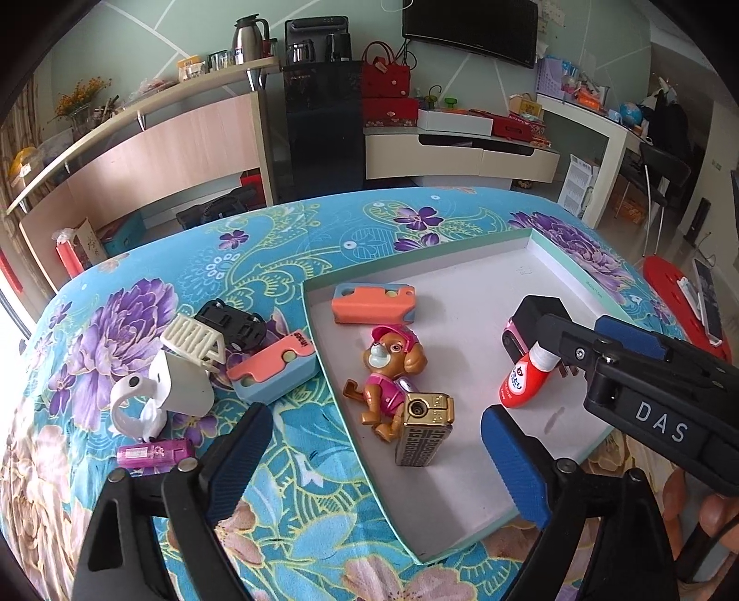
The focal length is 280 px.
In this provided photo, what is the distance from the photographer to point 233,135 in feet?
3.195

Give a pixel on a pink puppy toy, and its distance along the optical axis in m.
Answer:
[392,375], 0.184 m

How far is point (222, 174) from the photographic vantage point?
1.109 metres

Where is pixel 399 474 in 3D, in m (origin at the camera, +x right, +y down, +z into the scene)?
(0.016, 0.094, 0.163)

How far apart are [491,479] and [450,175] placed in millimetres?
1566

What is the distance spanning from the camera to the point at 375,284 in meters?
0.249

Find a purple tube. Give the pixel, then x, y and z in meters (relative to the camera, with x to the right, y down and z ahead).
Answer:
(155,453), at (-0.164, 0.095, 0.148)

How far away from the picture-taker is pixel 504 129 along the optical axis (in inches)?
48.62

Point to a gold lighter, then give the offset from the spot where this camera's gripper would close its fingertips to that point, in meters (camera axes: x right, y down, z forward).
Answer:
(422,427), offset (0.021, 0.010, -0.013)

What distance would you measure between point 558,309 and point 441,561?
0.656 ft

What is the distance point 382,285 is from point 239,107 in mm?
1290

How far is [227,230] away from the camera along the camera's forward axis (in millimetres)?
341

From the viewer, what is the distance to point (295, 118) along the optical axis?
897mm

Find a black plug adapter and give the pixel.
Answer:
[536,319]

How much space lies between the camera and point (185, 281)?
282 mm

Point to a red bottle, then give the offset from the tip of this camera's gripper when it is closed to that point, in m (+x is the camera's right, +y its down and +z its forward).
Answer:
[524,381], offset (0.099, 0.002, 0.036)

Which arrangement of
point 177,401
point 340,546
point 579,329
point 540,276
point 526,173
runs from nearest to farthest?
1. point 579,329
2. point 340,546
3. point 177,401
4. point 540,276
5. point 526,173

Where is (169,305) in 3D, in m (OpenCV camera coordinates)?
(-0.231, -0.023, 0.258)

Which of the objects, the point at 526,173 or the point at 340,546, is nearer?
the point at 340,546

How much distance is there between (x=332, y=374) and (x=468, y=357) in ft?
0.356

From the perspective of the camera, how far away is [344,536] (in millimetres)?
136

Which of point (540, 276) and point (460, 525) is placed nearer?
point (460, 525)

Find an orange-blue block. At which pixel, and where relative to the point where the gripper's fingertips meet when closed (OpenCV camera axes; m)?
[372, 303], offset (-0.002, -0.053, 0.100)
